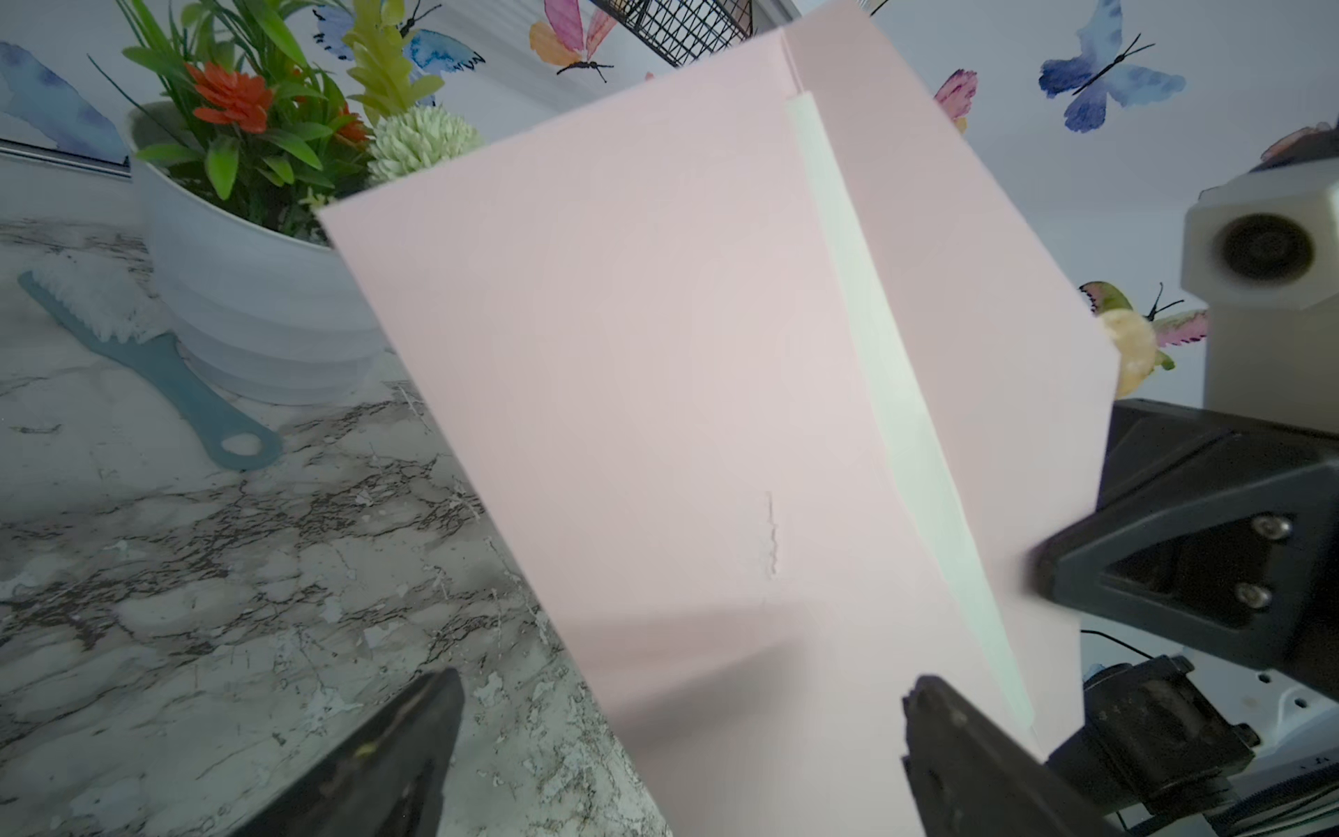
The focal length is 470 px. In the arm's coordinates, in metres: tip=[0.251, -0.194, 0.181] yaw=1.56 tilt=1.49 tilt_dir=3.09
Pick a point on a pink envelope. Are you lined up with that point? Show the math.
Pink envelope: pixel (602, 286)
Spot straight below the gripper: (632, 738)
Offset right in the picture ≈ -0.046 m
Offset up in the picture ≈ 0.042 m
Picture right, in the arm's axes = (cos(yaw), sin(yaw)) = (cos(1.56), sin(1.56)) = (0.011, 1.000)
Picture up, in the arm's axes = (-sin(yaw), cos(yaw)) = (-1.000, 0.011)
Move = offset right × picture right + offset up × picture up = -0.046 × (0.011, 1.000) + 0.042 × (-1.000, 0.011) = (-0.043, -0.046) m
Target = tip + move = (0.251, -0.194) + (-0.043, -0.046) = (0.208, -0.240) m
Distance to move = √((-0.043)² + (-0.046)²) = 0.063 m
Lined up (within 0.02 m)? 0.063 ≥ 0.02, so no
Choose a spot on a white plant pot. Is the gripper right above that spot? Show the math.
White plant pot: pixel (276, 329)
Spot straight below the gripper: (632, 738)
Offset right in the picture ≈ -0.177 m
Offset up in the picture ≈ 0.168 m
Picture right, in the arm's axes = (cos(yaw), sin(yaw)) = (cos(1.56), sin(1.56)) = (0.011, 1.000)
Picture up, in the arm's axes = (-sin(yaw), cos(yaw)) = (-1.000, 0.011)
Move = offset right × picture right + offset up × picture up = -0.177 × (0.011, 1.000) + 0.168 × (-1.000, 0.011) = (-0.170, -0.175) m
Target = tip + move = (0.251, -0.194) + (-0.170, -0.175) = (0.081, -0.369) m
Distance to move = √((-0.170)² + (-0.175)²) = 0.244 m
Lined up (within 0.02 m)? 0.244 ≥ 0.02, so no
